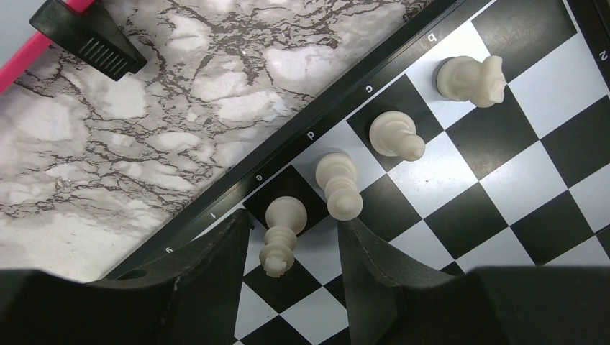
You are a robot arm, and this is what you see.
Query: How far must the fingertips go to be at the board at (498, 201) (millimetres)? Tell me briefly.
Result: approx 101 millimeters
